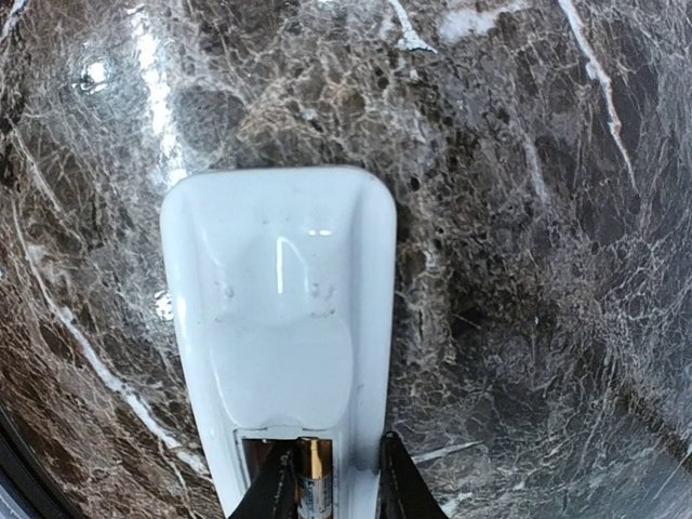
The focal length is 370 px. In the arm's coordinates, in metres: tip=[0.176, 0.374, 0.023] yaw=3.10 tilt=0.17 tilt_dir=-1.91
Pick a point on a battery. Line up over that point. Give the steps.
Battery: at (316, 483)
Spot straight below the gripper: (337, 448)
Offset right in the picture: about -0.006 m
Offset up in the picture: about -0.003 m
Picture right, in the arm's axes = (cos(yaw), sin(yaw)) = (cos(3.10), sin(3.10)) = (-0.999, 0.042)
Picture up, in the arm's axes = (-sin(yaw), cos(yaw)) = (-0.042, -0.999)
Move = offset right * picture right + offset up * picture up = -0.006 * (-0.999, 0.042) + (-0.003) * (-0.042, -0.999) = (0.006, 0.003) m
Goal = tip + move = (0.176, 0.374) + (0.006, 0.003) = (0.182, 0.377) m
Length of the move = sqrt(0.006^2 + 0.003^2) = 0.007 m
Lined up before moving (within 0.02 m)? 0.007 < 0.02, so yes
